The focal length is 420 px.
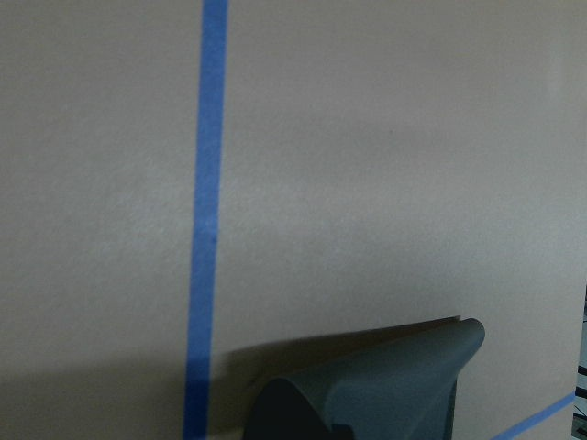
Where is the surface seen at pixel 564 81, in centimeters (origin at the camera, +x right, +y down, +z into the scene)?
(22.0, -11.2, 34.3)

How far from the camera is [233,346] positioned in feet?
0.569

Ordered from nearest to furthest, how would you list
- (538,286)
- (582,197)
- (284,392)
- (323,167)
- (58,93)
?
(58,93)
(284,392)
(323,167)
(538,286)
(582,197)

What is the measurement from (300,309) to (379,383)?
48mm

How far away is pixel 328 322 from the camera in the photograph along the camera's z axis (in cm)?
20.5

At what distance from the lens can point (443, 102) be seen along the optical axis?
24.7cm

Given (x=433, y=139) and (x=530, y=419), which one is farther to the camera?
(x=530, y=419)

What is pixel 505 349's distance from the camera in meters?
0.320

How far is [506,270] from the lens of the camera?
310 mm

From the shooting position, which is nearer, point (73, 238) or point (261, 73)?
point (73, 238)

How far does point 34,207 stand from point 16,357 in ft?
0.150

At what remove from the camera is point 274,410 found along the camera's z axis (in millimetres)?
163

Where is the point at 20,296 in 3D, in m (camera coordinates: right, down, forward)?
(-0.082, 0.024, 0.127)

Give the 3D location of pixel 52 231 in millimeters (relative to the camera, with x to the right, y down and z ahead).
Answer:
(-74, 4, 131)

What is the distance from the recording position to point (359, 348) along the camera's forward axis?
22.0 cm

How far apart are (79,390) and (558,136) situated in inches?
14.69

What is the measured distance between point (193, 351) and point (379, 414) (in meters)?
0.092

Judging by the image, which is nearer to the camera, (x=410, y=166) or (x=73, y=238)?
(x=73, y=238)

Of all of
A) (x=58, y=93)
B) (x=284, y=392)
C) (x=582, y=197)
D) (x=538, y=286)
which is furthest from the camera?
(x=582, y=197)

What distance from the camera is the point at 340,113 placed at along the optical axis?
0.652 feet

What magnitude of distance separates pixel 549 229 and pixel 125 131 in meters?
0.341

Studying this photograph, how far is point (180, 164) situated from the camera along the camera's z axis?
0.154 meters

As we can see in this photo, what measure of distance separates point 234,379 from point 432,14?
0.215m
